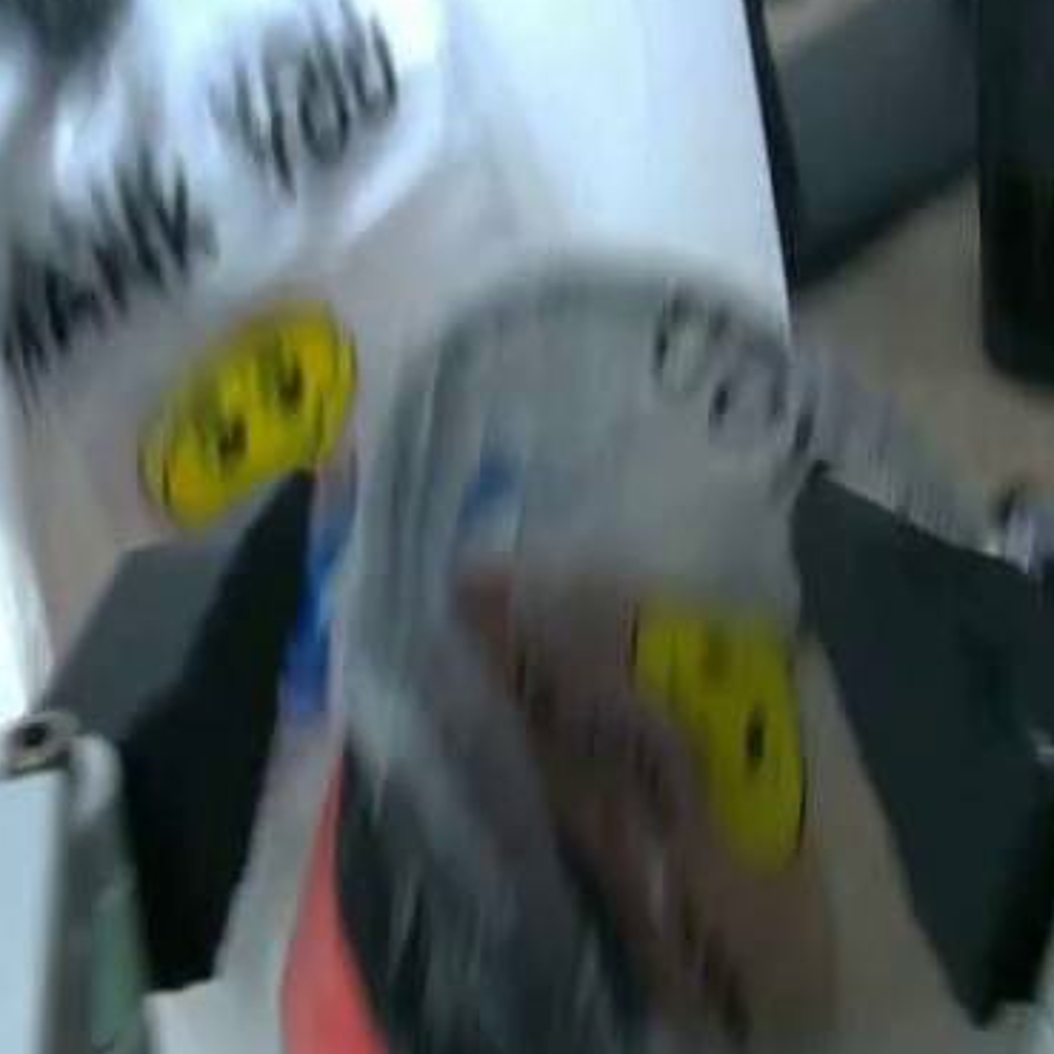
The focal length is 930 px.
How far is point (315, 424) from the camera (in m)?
0.465
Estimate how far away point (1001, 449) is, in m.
0.801
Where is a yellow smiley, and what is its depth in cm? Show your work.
Position in the image: (261, 412)
Edges: (144, 465), (352, 359)
Span in the image = sqrt((352 - 144)^2 + (465 - 359)^2) = 233 px
Physical span: about 10.8 cm
Depth = focal length * physical span / span in the image = 930 * 10.8 / 233 = 43.1 cm
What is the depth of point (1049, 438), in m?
0.782
